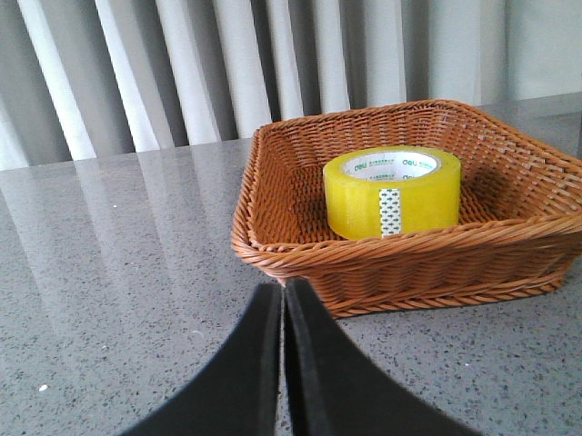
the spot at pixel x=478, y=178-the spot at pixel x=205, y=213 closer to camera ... The spot at pixel x=478, y=178
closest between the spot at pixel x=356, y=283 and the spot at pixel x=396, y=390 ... The spot at pixel x=396, y=390
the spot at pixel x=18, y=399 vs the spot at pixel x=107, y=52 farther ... The spot at pixel x=107, y=52
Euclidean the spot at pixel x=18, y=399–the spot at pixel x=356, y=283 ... 21.2 cm
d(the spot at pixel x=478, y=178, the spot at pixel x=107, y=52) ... 62.2 cm
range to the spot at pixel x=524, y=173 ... 35.4 cm
